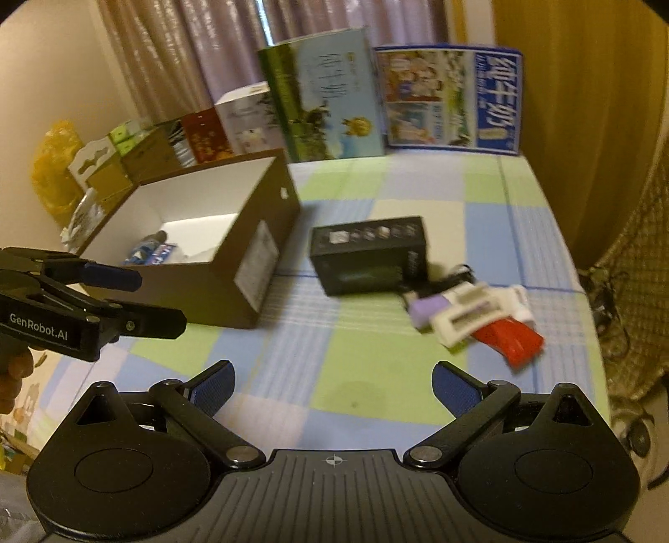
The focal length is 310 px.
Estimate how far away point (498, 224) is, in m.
0.414
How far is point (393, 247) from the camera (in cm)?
31.6
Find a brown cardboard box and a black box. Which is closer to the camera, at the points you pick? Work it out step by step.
Brown cardboard box: at (254, 211), depth ~ 36.9 cm
Black box: at (368, 255), depth ~ 32.7 cm
Comparison: 32.7 < 36.9
Closer to the camera: black box
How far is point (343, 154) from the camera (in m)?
0.617
